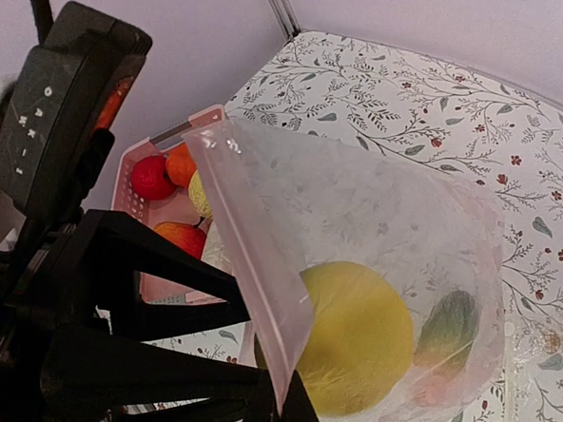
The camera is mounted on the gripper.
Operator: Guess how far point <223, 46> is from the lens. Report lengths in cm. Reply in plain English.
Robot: Looking through the camera, point <223, 46> is about 60.5 cm away.
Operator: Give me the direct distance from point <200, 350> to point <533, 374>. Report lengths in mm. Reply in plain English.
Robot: The vector from point <200, 350> to point <533, 374> has a length of 402 mm.
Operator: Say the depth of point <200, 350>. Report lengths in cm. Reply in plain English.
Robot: The camera sees point <200, 350> at a depth of 38.9 cm.
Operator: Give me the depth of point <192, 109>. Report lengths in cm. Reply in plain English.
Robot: Point <192, 109> appears at a camera distance of 62.8 cm.
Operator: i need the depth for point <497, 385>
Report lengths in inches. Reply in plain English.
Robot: The estimated depth of point <497, 385> from the camera is 9.9 in.
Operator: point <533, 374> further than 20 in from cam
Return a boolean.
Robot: False
